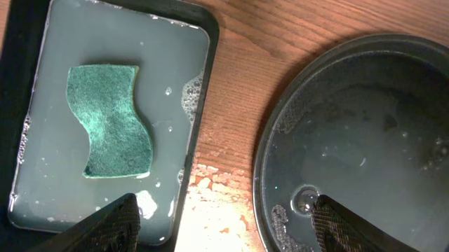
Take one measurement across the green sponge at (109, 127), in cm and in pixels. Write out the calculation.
Actual span ≈ 11.2 cm
Opposite edges: (98, 64), (119, 177)
Span in the image = sqrt((119 - 98)^2 + (177 - 64)^2) = 115 px
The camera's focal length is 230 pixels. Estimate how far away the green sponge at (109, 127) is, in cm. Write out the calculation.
Depth = focal length * actual span / span in the image = 230 * 11.2 / 115 = 22.4 cm
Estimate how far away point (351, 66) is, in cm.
28.3
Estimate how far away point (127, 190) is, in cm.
25.7
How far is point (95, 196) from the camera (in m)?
0.253
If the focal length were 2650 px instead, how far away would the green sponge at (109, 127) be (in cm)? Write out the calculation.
Depth = focal length * actual span / span in the image = 2650 * 11.2 / 115 = 258.1 cm
